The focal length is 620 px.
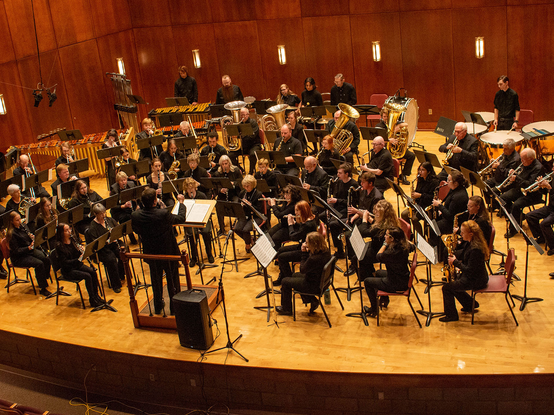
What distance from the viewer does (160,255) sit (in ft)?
21.9

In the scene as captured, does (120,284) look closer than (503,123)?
Yes

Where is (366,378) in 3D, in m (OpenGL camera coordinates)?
(0.85, -1.63, -5.94)

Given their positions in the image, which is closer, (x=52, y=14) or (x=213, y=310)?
(x=213, y=310)

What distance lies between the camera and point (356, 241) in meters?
6.44

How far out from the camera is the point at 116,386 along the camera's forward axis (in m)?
6.94

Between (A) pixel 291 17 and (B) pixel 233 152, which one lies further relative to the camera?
(A) pixel 291 17

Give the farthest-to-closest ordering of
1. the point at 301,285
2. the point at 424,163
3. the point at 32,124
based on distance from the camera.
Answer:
the point at 32,124
the point at 424,163
the point at 301,285

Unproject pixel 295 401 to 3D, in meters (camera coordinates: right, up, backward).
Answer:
(0.19, -1.96, -6.25)

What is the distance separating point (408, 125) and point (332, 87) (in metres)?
2.93

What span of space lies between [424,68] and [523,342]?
26.7 feet

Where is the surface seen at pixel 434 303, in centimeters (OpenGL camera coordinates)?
(178, -109, -712)

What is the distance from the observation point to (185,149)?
34.7 ft

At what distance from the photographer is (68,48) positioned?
13583 millimetres

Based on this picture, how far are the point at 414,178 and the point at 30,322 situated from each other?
661 centimetres

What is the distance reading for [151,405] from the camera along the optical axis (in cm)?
674

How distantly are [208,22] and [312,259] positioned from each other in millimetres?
9724

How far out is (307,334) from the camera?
6.74 m

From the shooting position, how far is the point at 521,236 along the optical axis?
8.45 m

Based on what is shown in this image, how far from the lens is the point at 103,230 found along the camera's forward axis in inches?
309

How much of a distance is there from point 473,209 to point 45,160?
9.65 meters

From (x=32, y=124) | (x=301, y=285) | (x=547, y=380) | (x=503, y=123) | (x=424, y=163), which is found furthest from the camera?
(x=32, y=124)

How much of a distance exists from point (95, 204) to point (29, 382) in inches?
92.5
